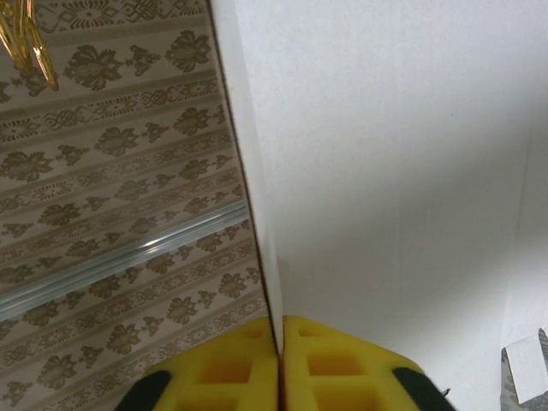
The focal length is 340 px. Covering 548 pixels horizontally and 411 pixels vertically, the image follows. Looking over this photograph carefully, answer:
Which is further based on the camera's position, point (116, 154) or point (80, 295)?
point (80, 295)

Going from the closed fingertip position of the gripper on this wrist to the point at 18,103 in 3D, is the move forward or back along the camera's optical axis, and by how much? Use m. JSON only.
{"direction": "forward", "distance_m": 0.336}

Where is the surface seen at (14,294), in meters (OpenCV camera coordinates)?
(-0.571, 0.195, 0.719)

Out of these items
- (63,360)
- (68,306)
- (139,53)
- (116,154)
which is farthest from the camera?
(68,306)

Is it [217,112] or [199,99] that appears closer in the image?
[199,99]

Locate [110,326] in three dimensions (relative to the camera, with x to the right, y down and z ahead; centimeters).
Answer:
(-37.4, 27.4, 74.9)

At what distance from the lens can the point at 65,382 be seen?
679mm

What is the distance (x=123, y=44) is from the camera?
0.441 metres

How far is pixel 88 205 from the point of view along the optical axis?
0.645 m

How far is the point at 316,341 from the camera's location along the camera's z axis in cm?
7.4

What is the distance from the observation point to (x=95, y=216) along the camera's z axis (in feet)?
2.229

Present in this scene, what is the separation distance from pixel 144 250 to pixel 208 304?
0.212 metres

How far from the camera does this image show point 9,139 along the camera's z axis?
1.510ft

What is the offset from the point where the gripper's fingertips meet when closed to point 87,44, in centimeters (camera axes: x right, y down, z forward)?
(-24.0, -23.8, 32.5)

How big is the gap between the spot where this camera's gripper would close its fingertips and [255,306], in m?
0.769

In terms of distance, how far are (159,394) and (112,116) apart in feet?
1.791

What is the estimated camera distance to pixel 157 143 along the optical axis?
612 millimetres

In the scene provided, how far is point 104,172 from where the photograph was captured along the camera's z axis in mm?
601

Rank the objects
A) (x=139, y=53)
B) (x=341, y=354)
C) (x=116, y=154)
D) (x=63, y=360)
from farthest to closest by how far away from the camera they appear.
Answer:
1. (x=63, y=360)
2. (x=116, y=154)
3. (x=139, y=53)
4. (x=341, y=354)

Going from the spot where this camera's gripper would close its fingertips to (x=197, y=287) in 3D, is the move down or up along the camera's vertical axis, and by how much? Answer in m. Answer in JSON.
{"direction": "down", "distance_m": 0.168}

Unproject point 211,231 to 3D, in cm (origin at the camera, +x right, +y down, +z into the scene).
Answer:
(-17.6, 7.2, 91.2)

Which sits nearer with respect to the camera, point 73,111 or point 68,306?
point 73,111

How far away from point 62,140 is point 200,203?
0.386m

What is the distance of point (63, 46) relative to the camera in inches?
15.98

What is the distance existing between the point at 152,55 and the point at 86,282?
572mm

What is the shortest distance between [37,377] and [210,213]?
0.507 meters

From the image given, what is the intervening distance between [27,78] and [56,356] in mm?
580
